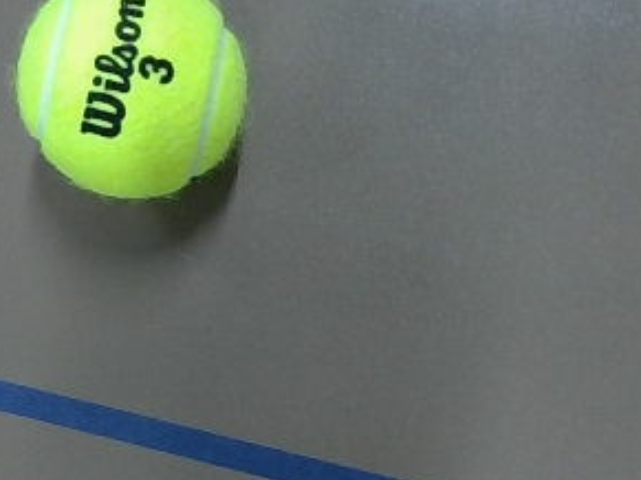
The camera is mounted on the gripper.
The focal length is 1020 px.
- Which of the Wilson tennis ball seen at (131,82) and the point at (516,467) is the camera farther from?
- The point at (516,467)
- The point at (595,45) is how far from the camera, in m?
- 0.335 m
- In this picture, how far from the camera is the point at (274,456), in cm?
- 33.1 cm
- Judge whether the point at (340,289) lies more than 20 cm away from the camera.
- Yep
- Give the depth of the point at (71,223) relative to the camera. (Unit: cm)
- 34.3 cm
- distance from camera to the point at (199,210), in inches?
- 13.4 in
